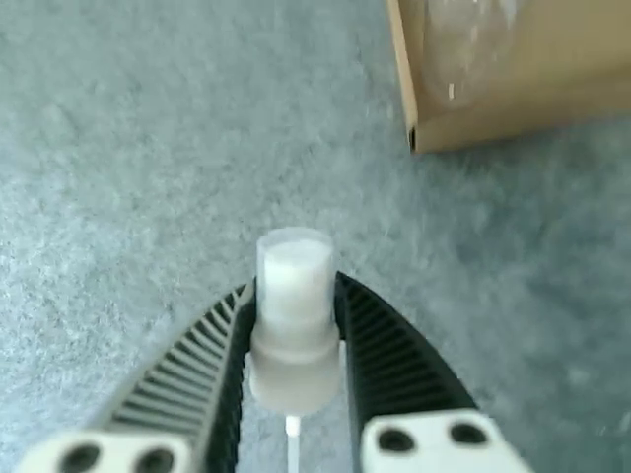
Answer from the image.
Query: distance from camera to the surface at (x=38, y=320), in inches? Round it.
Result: Depth: 13 inches.
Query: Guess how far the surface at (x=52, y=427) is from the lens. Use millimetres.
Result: The depth is 312 millimetres.
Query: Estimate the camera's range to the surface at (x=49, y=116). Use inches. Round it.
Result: I'd say 14 inches.
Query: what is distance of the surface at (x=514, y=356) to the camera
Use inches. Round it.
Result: I'd say 10 inches.
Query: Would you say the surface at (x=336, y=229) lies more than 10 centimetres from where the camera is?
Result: yes
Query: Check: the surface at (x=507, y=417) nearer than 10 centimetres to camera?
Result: no
